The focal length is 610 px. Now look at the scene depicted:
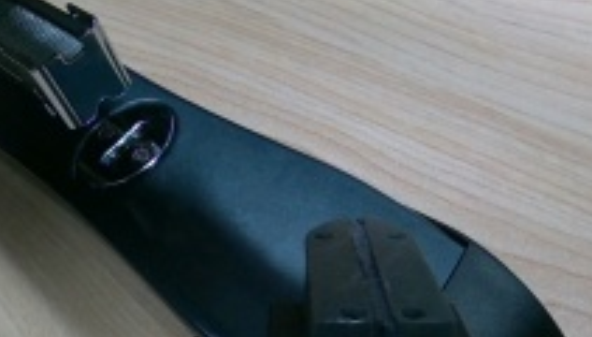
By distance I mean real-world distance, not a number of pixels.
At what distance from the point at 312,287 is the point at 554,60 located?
122 millimetres

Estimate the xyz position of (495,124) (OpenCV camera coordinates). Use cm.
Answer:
(5.0, -1.1, 15.4)

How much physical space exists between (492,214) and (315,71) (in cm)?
6.8

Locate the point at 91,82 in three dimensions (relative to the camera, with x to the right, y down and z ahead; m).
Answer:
(-0.042, -0.017, 0.128)

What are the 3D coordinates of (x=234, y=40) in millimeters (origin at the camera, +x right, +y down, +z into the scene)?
(-19, -39, 195)

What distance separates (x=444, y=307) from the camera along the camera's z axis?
0.212ft

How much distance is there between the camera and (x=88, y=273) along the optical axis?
0.490 feet

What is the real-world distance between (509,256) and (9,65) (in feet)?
0.369

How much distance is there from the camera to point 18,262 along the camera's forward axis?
156 millimetres

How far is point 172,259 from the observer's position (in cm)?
13.2

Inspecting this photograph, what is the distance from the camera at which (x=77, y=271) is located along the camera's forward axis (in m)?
0.150

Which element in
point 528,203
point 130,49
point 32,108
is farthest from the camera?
point 130,49

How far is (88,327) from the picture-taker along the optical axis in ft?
0.457

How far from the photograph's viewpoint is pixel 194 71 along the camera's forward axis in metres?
0.190

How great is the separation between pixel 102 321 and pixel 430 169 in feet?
0.282

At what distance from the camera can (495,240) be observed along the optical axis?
0.133 meters

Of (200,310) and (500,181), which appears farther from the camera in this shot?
(500,181)

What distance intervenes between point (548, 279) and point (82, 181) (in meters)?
0.109

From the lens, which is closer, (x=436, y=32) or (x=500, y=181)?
(x=500, y=181)

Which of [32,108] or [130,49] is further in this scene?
[130,49]

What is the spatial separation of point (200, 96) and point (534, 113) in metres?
0.092

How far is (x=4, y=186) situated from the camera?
0.174 metres

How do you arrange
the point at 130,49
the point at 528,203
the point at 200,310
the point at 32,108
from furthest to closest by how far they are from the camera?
the point at 130,49 > the point at 32,108 > the point at 528,203 > the point at 200,310
